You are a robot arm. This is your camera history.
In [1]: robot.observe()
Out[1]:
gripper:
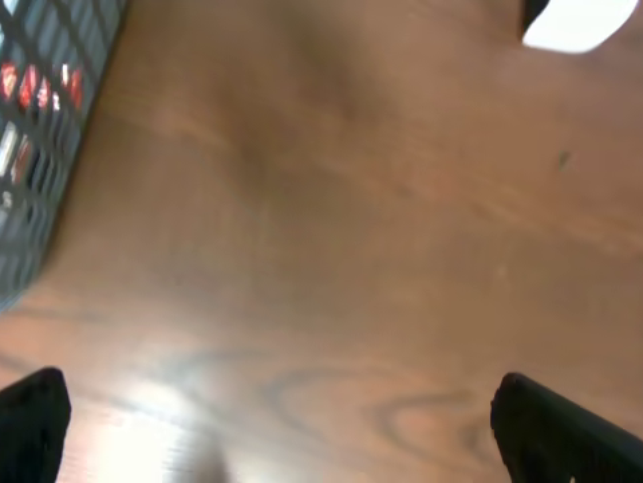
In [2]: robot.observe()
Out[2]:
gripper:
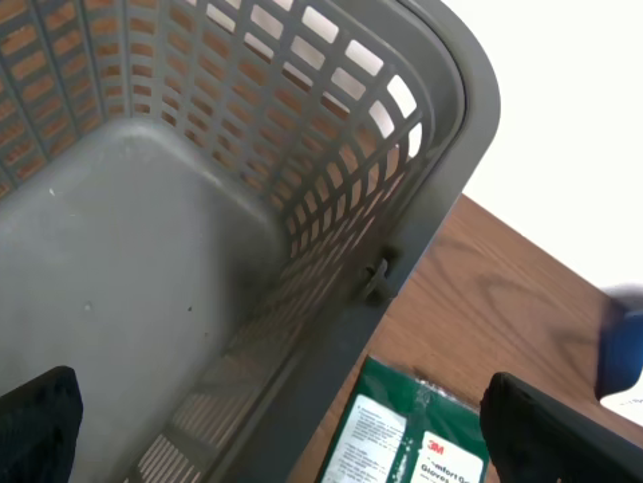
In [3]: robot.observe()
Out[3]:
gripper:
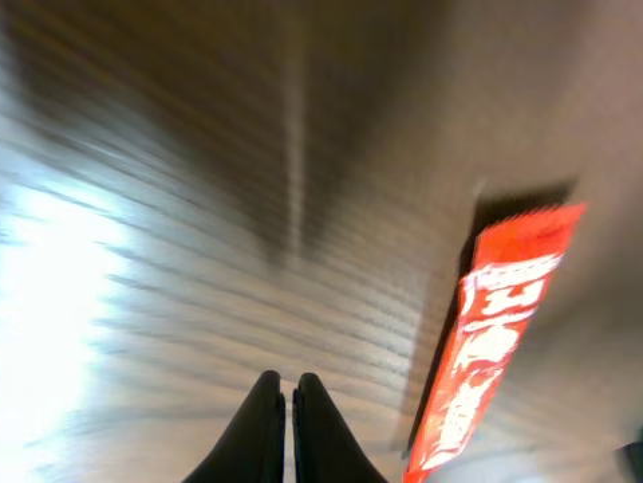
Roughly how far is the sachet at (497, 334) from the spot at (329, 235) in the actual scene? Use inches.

3.1 in

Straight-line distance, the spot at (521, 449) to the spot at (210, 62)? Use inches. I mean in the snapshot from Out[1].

16.8 in

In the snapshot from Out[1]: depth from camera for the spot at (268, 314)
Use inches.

16.3 in

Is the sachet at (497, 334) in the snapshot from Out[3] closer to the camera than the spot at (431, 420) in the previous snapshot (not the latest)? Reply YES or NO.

YES

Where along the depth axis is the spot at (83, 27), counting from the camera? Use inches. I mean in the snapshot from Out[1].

11.5 in

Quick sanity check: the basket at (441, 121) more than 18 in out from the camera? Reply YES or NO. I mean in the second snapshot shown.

NO

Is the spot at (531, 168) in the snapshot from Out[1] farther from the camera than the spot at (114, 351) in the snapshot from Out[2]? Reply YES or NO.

YES

